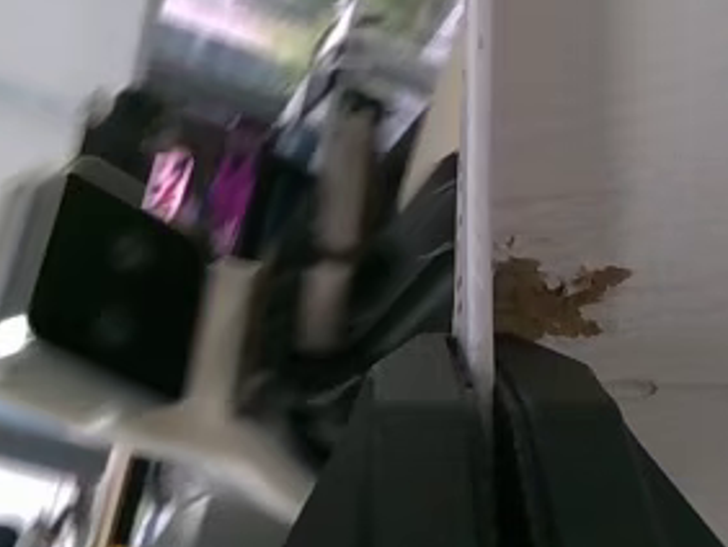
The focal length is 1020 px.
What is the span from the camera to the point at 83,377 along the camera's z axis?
7.77 inches

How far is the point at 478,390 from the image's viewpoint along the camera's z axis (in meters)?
0.083

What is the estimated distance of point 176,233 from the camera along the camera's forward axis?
0.219 meters

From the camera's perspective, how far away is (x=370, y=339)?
0.196 metres

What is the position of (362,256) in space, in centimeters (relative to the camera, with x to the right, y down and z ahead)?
(0.0, -0.3, 20.3)

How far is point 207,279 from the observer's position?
0.734ft

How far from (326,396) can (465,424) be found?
130mm

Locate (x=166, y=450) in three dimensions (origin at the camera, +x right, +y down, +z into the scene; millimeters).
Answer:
(-42, 37, 215)

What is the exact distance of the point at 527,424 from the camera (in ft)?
0.250

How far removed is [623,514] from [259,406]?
0.147m

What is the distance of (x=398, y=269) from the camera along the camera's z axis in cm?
18.8

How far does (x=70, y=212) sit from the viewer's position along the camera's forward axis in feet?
0.655

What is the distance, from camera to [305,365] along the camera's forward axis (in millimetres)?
204

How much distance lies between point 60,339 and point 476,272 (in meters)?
0.120

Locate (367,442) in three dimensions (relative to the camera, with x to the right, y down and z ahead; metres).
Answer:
(0.000, 0.012, 0.074)

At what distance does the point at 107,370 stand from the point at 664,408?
0.121 metres
